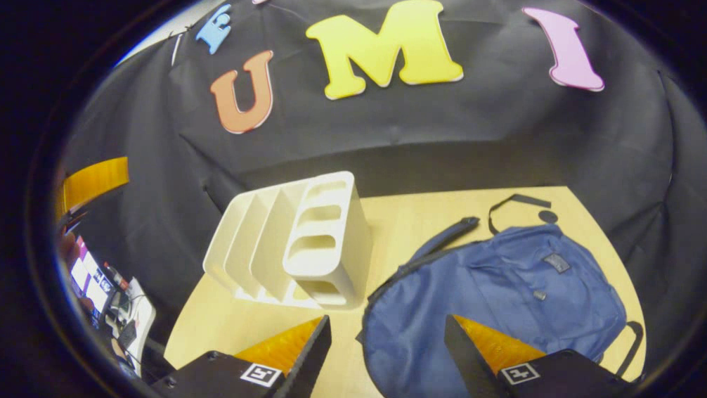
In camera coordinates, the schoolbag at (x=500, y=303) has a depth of 27.4 centimetres.
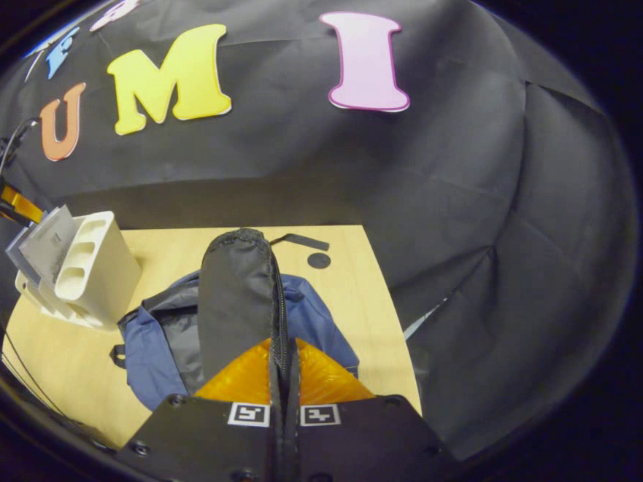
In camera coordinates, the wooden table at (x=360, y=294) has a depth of 50.2 centimetres.
